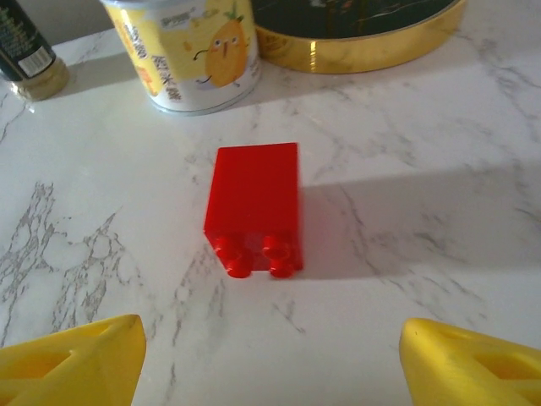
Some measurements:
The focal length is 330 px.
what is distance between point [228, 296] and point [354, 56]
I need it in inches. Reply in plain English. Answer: Taking depth into account, point [228, 296] and point [354, 56] are 5.8 inches apart.
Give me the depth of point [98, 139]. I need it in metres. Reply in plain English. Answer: Point [98, 139] has a depth from the camera of 0.193 metres.
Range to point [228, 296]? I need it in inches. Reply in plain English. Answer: Point [228, 296] is at a depth of 5.0 inches.
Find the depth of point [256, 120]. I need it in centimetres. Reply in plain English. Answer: Point [256, 120] sits 18.3 centimetres from the camera.
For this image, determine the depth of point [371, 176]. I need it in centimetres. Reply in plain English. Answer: The distance from the camera to point [371, 176] is 15.1 centimetres.
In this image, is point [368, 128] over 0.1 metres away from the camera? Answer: Yes.
